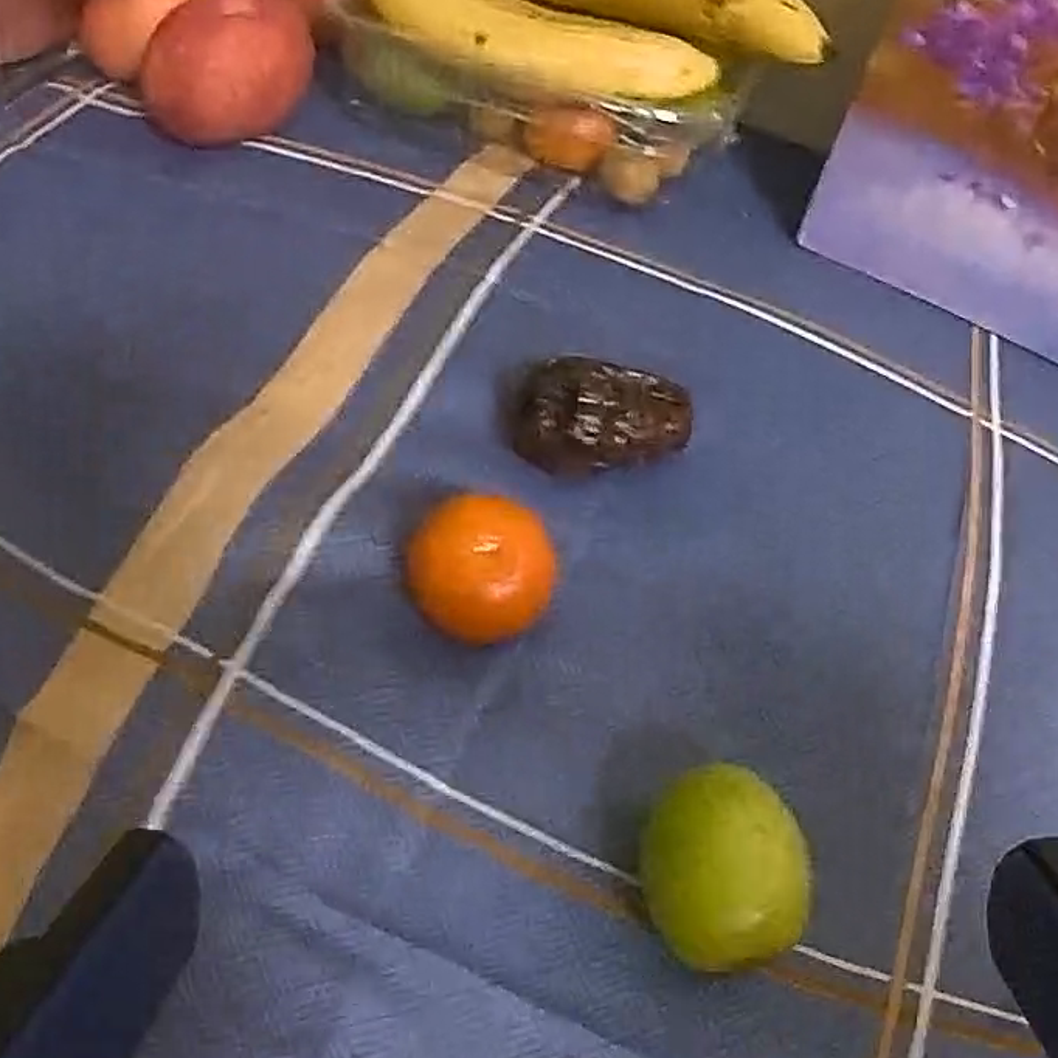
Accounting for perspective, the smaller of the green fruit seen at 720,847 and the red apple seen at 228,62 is the green fruit.
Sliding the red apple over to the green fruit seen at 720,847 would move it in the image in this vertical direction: down.
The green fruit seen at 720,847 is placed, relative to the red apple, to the right in this shot.
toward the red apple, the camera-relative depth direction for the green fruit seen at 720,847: farther
